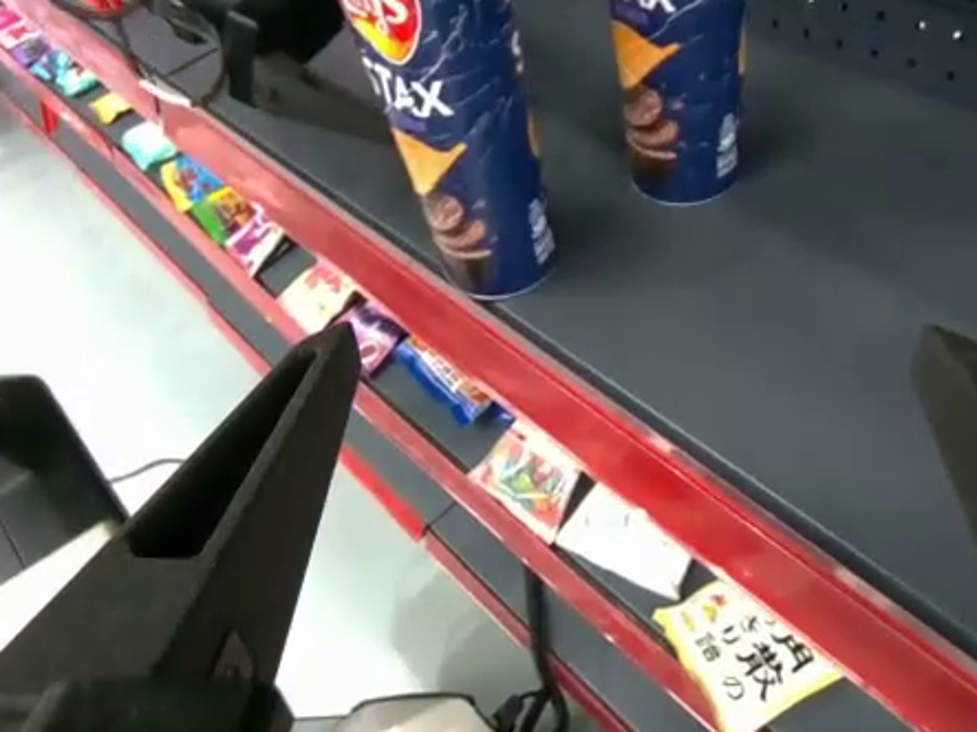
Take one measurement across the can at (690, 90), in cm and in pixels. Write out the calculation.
Real span ~ 5.8 cm
Opposite edges: (623, 90), (739, 90)
Span in the image = 739 - 623 = 116 px
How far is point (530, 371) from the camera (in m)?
0.367
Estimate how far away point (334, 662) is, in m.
1.262
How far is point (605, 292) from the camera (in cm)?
37.9
